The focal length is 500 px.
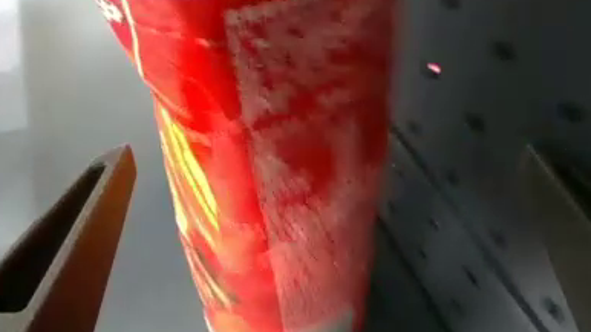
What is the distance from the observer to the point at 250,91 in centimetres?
9.2

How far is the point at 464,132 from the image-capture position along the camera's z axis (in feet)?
0.501

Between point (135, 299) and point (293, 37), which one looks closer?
point (293, 37)

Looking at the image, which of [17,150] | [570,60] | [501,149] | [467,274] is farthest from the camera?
[17,150]

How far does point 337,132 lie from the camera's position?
106mm

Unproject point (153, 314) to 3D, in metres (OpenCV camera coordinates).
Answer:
(-0.064, 0.067, 0.223)

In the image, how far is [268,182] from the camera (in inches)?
4.30

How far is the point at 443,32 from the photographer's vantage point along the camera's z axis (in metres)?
0.147

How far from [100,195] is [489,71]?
0.102 meters

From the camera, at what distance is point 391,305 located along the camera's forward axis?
0.222 metres

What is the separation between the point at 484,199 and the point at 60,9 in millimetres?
336

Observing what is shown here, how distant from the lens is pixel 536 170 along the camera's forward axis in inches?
4.47

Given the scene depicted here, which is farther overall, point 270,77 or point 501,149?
point 501,149

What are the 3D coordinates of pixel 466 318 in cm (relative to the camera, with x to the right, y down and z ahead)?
(6.5, 5.8, 18.9)

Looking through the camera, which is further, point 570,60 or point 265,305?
point 265,305

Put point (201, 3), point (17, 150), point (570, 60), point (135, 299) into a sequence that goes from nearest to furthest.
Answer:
point (201, 3), point (570, 60), point (135, 299), point (17, 150)

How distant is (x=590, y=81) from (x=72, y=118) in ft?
0.909

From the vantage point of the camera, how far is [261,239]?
123 millimetres

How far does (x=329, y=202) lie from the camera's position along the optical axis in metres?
0.120

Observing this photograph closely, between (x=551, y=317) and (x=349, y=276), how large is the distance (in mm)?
57

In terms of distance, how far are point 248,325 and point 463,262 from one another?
7.9 cm

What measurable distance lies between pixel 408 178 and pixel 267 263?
3.41 inches

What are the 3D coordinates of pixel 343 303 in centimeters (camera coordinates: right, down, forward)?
(1.5, 4.4, 15.7)
